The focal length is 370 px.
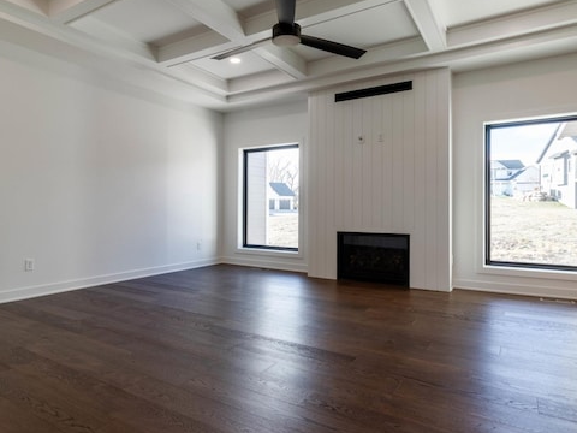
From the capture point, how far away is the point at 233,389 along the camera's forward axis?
2075 millimetres

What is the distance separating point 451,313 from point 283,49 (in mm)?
3472

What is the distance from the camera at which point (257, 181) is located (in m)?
6.71

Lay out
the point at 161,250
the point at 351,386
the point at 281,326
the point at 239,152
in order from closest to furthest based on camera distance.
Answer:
the point at 351,386 → the point at 281,326 → the point at 161,250 → the point at 239,152

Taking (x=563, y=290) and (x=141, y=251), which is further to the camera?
(x=141, y=251)

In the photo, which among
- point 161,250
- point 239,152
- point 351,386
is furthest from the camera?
point 239,152

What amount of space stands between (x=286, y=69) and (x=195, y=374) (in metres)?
3.85

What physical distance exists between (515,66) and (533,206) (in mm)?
1701

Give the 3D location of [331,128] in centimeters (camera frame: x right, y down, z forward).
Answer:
(60, -128, 546)

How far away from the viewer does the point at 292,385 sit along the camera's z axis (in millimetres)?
2152

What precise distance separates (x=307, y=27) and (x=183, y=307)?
10.3 ft

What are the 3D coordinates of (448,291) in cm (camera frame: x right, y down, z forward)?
(194, 91, 474)

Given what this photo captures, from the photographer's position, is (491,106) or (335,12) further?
(491,106)

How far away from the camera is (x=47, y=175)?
4147 mm

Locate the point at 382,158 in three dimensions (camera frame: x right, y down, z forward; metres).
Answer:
(1.25, -0.78, 5.12)

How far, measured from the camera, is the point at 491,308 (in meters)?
3.97

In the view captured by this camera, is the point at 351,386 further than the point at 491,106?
No

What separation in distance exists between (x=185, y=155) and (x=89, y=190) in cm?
176

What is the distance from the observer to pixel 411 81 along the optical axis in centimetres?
489

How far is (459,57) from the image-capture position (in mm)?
4426

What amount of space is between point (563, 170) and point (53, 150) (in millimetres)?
6107

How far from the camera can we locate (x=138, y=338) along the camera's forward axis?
9.25 ft

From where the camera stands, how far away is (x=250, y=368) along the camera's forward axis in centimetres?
235
